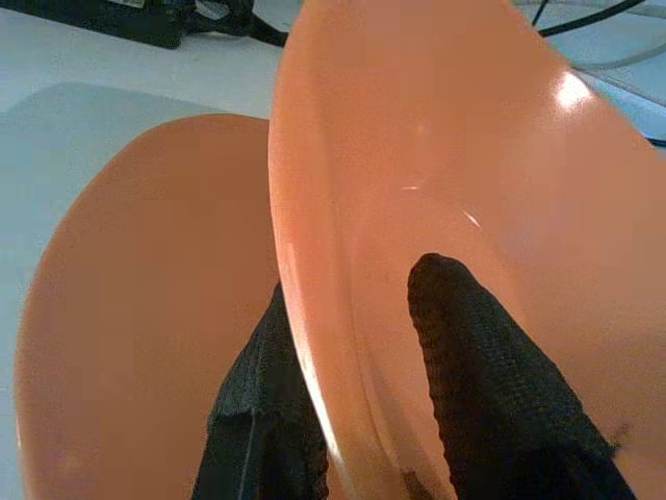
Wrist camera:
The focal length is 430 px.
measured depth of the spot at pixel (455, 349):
7.2cm
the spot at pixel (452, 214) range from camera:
16.6cm
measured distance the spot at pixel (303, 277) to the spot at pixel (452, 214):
11.8cm
